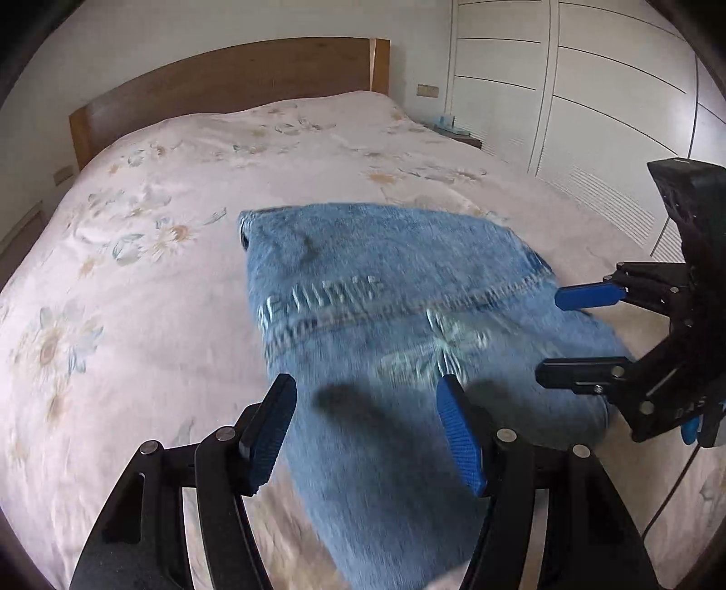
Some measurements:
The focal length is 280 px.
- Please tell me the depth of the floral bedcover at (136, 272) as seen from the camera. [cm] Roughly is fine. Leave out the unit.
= 29
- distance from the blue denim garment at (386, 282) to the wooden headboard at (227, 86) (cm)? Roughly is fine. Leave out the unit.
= 149
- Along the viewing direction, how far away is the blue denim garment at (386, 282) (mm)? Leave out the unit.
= 197
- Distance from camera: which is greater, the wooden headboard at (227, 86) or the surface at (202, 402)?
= wooden headboard at (227, 86)
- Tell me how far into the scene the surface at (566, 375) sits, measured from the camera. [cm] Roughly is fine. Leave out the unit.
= 11
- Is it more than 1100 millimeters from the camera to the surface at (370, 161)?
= No.
